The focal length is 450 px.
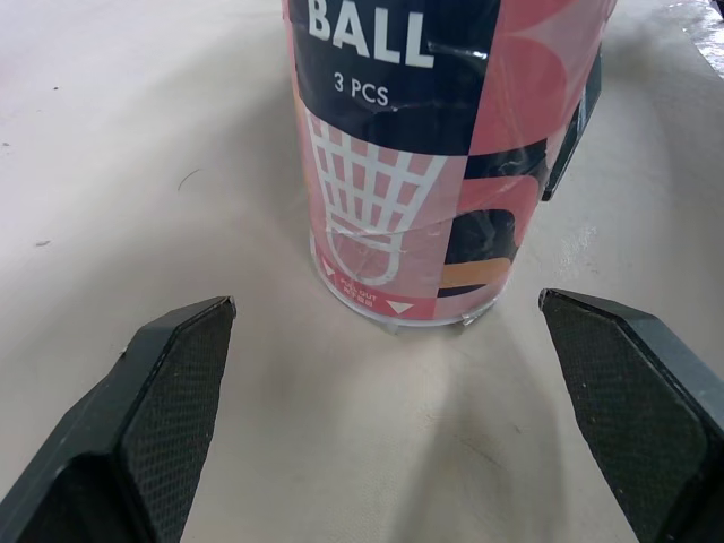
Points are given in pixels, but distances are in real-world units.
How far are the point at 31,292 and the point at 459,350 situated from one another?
0.12 m

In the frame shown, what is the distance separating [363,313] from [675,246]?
9.8 cm

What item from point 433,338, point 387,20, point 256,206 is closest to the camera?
point 387,20

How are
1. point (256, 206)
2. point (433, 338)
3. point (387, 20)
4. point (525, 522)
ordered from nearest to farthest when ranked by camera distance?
point (387, 20) < point (525, 522) < point (433, 338) < point (256, 206)

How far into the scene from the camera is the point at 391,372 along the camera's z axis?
10.8 centimetres

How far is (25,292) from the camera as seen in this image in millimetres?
126

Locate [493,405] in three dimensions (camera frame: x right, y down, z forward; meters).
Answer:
(0.030, 0.031, 0.101)

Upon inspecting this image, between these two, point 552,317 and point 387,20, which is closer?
point 387,20

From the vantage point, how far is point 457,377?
0.350 ft

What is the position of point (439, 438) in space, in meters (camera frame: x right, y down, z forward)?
(0.017, 0.037, 0.097)

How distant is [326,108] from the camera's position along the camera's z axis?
0.08 meters

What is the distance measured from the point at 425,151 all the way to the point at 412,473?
0.213 ft

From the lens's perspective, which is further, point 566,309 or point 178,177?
point 178,177

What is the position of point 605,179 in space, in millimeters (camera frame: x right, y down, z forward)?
(86, -33, 155)

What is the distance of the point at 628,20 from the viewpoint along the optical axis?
25.4 cm

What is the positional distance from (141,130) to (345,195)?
134 millimetres

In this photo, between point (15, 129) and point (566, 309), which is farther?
point (15, 129)

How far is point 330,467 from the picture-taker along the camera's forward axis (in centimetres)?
9.2

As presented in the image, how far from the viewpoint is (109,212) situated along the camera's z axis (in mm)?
148

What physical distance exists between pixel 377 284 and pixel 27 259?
111 mm

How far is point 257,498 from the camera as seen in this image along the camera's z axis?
0.09 meters

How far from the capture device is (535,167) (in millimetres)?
82

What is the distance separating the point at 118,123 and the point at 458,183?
167 millimetres
